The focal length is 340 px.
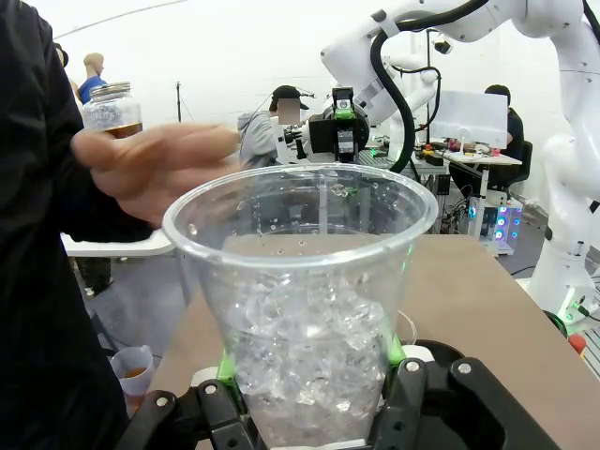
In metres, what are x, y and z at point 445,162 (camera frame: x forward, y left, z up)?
(2.219, -1.026, 0.480)

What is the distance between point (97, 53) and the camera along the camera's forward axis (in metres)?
2.101

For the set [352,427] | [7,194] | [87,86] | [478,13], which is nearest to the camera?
[352,427]

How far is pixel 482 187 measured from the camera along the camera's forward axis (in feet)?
7.444

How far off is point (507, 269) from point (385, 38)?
2.412 metres

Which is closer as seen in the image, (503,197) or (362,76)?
(362,76)

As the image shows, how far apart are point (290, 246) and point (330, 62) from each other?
0.533 metres

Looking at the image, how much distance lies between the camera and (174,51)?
345.4 centimetres

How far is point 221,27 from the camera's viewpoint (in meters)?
3.344

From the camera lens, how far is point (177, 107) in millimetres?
3719

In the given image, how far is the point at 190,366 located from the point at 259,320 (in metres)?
0.371

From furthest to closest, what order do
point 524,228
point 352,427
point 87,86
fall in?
point 524,228
point 87,86
point 352,427

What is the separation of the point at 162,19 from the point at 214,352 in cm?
422.6

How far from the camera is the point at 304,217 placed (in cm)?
14.2

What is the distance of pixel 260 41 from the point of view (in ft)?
11.180

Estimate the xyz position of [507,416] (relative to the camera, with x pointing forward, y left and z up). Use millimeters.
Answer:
(71, -57, -51)

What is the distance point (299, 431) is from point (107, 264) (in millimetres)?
2467

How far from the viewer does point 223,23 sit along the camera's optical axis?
10.909 ft

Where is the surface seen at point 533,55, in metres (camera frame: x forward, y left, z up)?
(2.628, -2.461, 1.844)

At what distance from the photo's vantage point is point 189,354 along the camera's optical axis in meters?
0.416

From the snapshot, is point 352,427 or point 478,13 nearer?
point 352,427

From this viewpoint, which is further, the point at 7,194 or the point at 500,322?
the point at 500,322

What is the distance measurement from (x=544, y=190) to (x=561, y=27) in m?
3.505
